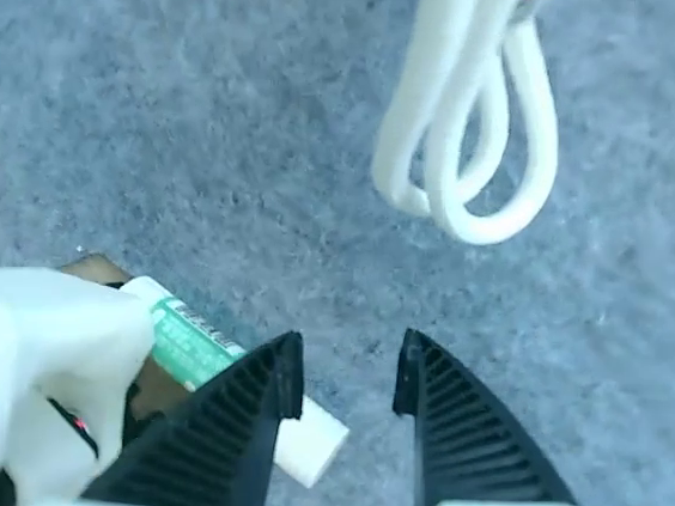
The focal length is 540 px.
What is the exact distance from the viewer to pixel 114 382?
0.153 metres

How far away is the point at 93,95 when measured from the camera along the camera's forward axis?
0.184 metres

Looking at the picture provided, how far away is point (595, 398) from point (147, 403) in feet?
0.446

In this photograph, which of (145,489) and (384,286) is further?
(384,286)

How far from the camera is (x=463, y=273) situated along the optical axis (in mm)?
150

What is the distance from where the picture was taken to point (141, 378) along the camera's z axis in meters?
0.180

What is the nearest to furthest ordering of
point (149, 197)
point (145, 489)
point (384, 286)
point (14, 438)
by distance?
point (145, 489) < point (14, 438) < point (384, 286) < point (149, 197)

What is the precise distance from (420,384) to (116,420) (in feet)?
0.324

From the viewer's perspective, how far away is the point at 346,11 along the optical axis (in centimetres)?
16.1

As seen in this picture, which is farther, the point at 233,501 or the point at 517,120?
the point at 517,120

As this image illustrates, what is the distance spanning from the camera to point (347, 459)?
159 mm

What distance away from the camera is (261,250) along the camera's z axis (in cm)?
16.7

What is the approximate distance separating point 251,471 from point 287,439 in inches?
2.23

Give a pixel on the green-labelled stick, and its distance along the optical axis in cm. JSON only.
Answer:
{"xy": [192, 341], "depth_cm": 15.9}

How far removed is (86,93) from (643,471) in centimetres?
20.2

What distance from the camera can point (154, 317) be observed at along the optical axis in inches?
6.36

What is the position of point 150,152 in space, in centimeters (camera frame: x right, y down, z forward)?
(-6.2, -3.3, 17.8)

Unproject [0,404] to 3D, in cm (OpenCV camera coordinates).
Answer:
(-6.9, 3.1, 11.2)
